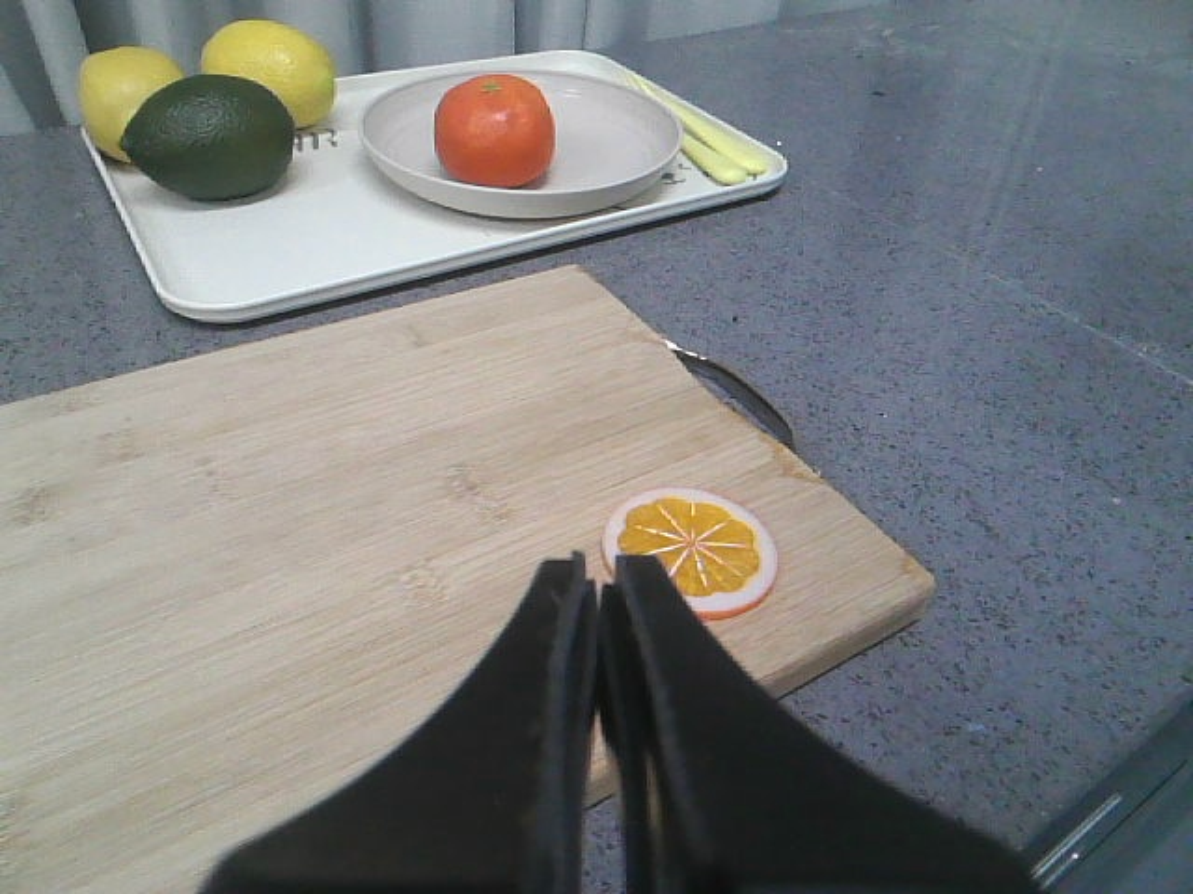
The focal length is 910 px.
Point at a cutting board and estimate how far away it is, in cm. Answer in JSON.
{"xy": [271, 541], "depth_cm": 30.5}
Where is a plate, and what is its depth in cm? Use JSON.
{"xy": [619, 138], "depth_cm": 62.0}
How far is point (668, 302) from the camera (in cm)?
46.8
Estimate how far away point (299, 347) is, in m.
0.39
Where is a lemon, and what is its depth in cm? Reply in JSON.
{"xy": [267, 51], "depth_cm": 55.6}
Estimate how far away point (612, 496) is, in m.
0.33
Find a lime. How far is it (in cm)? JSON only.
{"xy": [209, 138], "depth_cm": 47.8}
